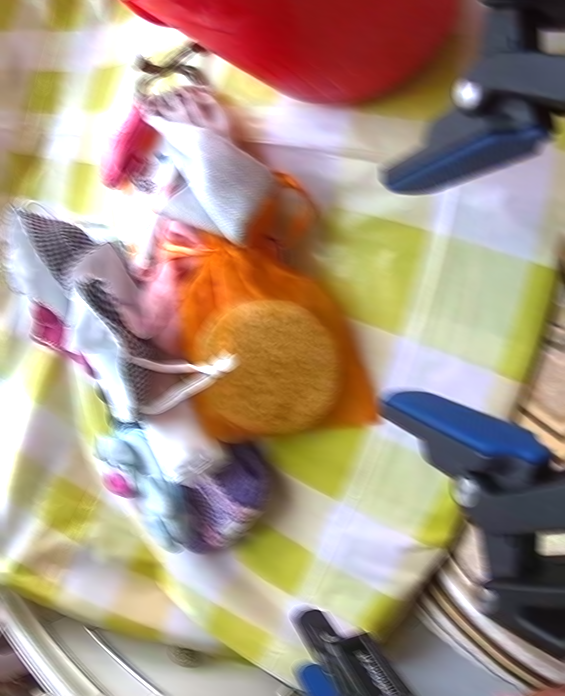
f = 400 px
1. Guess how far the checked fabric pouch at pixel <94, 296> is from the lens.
8.3 in.
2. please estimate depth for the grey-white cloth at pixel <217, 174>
7.2 in.
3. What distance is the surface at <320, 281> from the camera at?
8.7 in.
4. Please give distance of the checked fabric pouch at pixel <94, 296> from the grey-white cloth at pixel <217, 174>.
4.0 in.
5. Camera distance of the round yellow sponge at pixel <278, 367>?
8.5 in.
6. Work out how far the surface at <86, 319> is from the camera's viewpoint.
8.1 in.
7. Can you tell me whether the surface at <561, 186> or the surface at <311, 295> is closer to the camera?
The surface at <561, 186>.
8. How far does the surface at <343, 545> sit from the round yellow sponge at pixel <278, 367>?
5.3 in.
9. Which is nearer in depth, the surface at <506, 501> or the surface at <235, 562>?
The surface at <506, 501>.
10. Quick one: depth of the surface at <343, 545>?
9.6 in.
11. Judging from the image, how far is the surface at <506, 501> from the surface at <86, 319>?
8.3 in.
